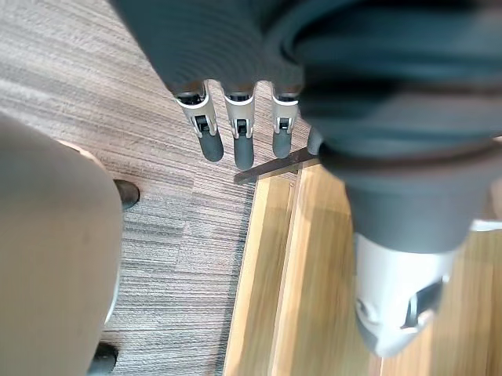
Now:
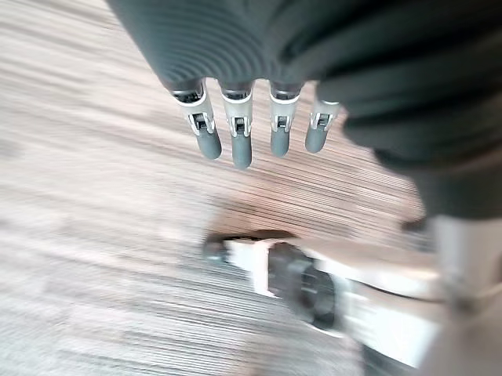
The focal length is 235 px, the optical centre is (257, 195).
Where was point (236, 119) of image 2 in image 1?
on the gripper
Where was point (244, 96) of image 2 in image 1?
on the gripper
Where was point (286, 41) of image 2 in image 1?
on the gripper
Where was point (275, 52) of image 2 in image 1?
on the gripper
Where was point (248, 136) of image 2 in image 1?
on the gripper
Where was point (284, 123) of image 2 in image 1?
on the gripper
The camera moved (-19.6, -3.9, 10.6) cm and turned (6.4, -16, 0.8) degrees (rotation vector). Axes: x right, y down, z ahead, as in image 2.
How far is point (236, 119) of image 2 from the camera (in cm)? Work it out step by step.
Same point in image 1: it moves with the camera, so can't triangulate
Depth ≈ 13.0 cm
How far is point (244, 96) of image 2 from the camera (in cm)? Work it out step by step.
Same point in image 1: it moves with the camera, so can't triangulate
Depth ≈ 10.4 cm
